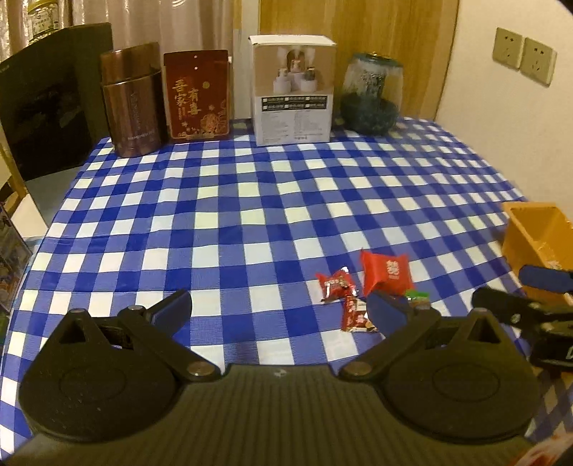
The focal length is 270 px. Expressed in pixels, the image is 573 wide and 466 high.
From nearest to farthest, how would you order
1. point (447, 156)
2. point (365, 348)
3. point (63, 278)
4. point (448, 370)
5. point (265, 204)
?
point (448, 370)
point (365, 348)
point (63, 278)
point (265, 204)
point (447, 156)

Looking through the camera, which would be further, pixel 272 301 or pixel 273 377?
pixel 272 301

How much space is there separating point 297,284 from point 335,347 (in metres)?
0.071

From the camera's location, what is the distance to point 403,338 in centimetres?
7.1

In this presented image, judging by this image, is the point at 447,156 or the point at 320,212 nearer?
the point at 320,212

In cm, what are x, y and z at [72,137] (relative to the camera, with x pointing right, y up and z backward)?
(-55.2, 23.5, -52.7)

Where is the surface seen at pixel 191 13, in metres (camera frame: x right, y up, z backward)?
(-0.409, 0.989, -0.904)

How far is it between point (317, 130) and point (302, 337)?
1.148ft

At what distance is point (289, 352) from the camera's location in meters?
0.198

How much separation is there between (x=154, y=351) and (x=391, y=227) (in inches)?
11.84

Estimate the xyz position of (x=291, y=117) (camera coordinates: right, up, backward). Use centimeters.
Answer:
(2.1, 17.9, -41.7)

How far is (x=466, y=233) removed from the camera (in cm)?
30.5

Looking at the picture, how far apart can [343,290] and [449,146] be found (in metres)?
0.495

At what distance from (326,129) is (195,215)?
10.80 inches

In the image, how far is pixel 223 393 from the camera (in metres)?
0.051

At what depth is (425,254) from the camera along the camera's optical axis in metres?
0.278

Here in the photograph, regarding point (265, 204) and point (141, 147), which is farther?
point (141, 147)

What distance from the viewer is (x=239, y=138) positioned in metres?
0.464

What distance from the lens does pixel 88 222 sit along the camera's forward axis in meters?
0.288

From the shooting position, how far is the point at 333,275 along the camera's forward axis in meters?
0.245

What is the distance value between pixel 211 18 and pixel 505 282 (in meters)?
1.390

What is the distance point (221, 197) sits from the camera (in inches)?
13.26

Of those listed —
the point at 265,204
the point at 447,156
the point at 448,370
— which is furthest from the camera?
the point at 447,156
